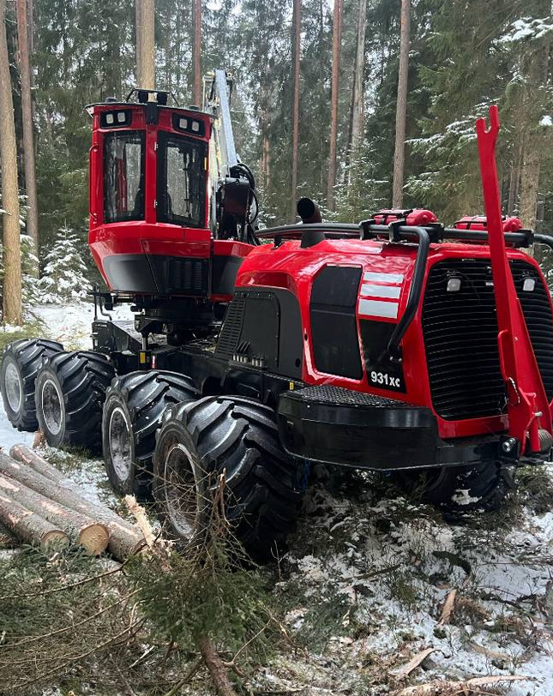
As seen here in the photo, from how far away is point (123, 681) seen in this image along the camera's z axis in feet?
9.44

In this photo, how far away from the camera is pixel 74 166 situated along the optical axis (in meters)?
20.1

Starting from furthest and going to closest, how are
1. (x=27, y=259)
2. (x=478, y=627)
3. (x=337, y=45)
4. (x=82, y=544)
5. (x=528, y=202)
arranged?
1. (x=337, y=45)
2. (x=27, y=259)
3. (x=528, y=202)
4. (x=82, y=544)
5. (x=478, y=627)

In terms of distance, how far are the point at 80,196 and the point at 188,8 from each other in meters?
9.95

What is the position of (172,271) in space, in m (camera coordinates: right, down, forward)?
(-1.09, -0.81, 6.78)

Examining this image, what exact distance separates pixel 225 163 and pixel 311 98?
1831 cm

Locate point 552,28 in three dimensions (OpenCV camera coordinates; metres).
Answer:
(4.53, -5.23, 10.70)

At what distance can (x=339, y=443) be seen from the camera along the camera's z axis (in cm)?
356

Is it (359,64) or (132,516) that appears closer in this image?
(132,516)

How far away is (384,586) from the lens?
3.94 metres

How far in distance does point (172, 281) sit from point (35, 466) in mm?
2308

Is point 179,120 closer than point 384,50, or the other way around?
point 179,120

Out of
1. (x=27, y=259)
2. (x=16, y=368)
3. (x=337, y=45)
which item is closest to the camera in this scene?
(x=16, y=368)

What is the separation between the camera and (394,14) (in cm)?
1944

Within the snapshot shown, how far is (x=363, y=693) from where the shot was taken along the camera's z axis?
300 cm

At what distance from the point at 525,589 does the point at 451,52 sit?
514 inches

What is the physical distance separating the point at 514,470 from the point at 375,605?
6.89ft

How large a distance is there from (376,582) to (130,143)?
4.95 meters

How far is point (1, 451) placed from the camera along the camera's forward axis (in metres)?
6.19

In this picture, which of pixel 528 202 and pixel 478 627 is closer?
pixel 478 627

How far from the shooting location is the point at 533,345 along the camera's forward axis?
4.26 metres

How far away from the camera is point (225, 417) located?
4.13 m

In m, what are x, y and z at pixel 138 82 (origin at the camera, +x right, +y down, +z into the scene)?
(-2.60, -4.99, 12.20)
